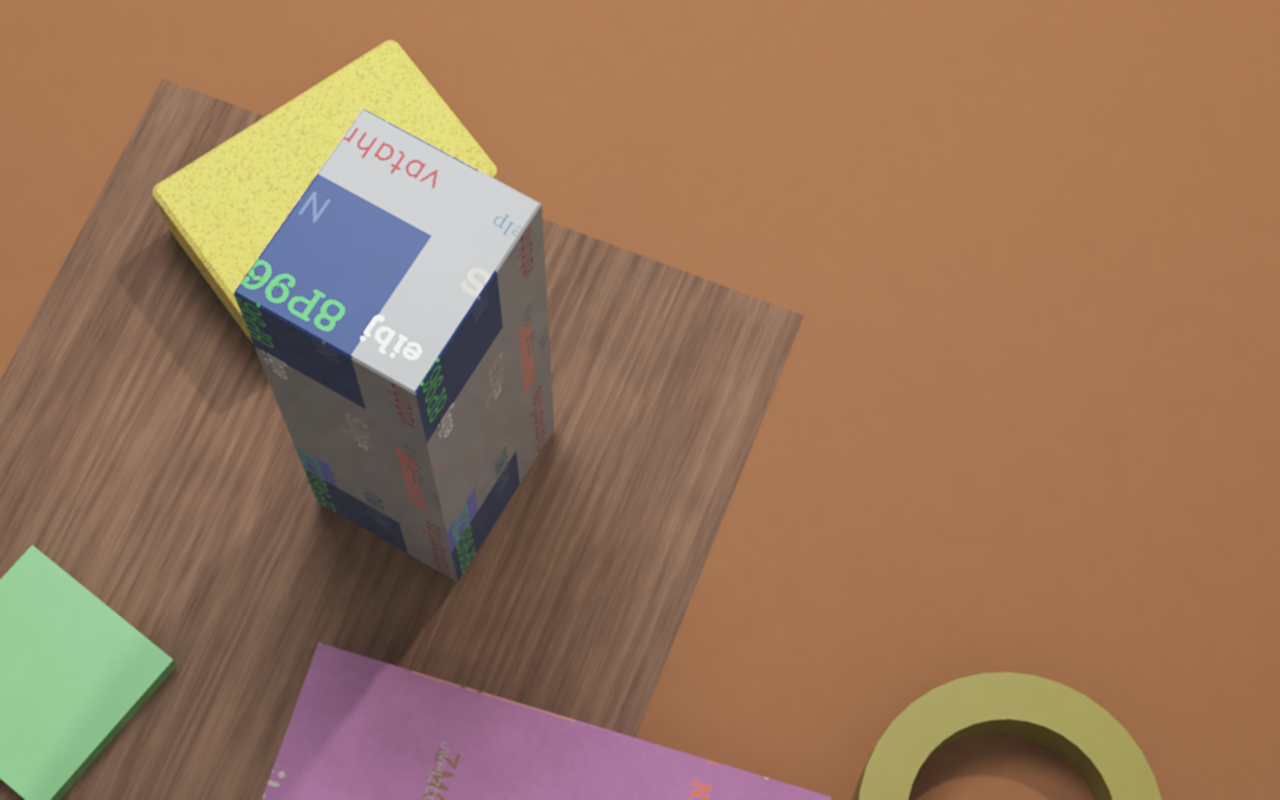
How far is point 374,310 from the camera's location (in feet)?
2.111

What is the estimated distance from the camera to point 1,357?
857 mm

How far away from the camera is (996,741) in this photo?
2.662 ft

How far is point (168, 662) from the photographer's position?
80.7 centimetres

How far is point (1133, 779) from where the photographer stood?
78.3cm

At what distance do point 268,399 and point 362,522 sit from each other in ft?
0.221

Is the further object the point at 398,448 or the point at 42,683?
the point at 42,683

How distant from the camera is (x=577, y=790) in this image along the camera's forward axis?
2.576ft

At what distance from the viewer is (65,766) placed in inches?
31.20

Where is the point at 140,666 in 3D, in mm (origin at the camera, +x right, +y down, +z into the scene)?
(-186, 99, 806)

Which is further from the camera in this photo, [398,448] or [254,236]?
[254,236]

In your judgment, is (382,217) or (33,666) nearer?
(382,217)

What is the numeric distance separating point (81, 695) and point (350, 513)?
0.391 ft

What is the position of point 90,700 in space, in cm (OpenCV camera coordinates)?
(-20.3, 11.1, 80.1)

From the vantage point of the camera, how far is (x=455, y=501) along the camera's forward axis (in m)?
0.754

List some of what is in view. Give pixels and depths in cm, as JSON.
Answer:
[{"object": "box", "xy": [407, 340], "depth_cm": 64.0}]

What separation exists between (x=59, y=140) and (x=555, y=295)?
0.707 ft

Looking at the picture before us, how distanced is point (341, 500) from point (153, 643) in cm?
9.0
